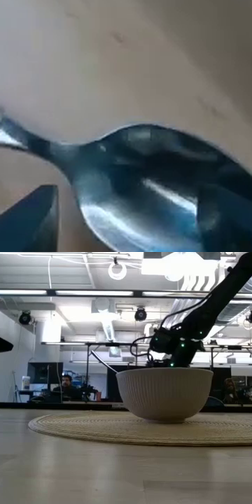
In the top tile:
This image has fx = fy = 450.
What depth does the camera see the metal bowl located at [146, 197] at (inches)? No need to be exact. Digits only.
4

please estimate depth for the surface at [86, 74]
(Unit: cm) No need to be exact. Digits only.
12

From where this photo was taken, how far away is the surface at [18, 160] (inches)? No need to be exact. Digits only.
5

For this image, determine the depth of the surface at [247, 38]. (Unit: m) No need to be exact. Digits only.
0.12

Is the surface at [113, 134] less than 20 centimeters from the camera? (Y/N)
Y

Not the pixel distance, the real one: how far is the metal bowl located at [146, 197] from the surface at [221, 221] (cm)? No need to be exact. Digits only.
2

